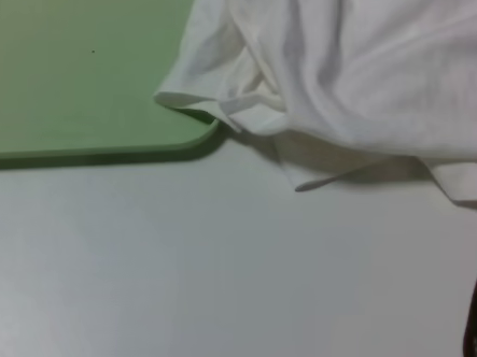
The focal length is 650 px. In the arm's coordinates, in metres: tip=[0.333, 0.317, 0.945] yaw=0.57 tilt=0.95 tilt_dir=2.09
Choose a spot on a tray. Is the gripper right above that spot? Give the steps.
Tray: at (3, 30)
Going straight down, the gripper lands: below the image
Error right in the image ≈ -0.092 m
Error up in the image ≈ 0.246 m
Image right, in the arm's axes = (cos(yaw), sin(yaw)) = (cos(0.57), sin(0.57)) = (0.842, 0.540)
Image up, in the arm's axes = (-sin(yaw), cos(yaw)) = (-0.540, 0.842)
Move = error right · image right + error up · image up = -0.092 · (0.842, 0.540) + 0.246 · (-0.540, 0.842) = (-0.210, 0.157) m
Target = tip + move = (0.333, 0.317) + (-0.210, 0.157) = (0.123, 0.474) m
Distance to move = √((-0.210)² + 0.157²) = 0.262 m
Lined up (within 0.02 m)? 0.262 ≥ 0.02, so no
